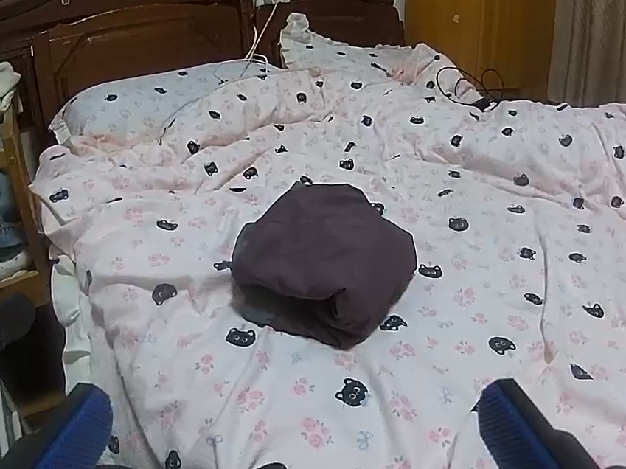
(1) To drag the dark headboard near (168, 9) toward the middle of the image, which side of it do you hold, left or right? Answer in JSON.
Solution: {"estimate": "right"}
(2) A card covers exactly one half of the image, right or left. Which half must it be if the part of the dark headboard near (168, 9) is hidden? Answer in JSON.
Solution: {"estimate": "left"}
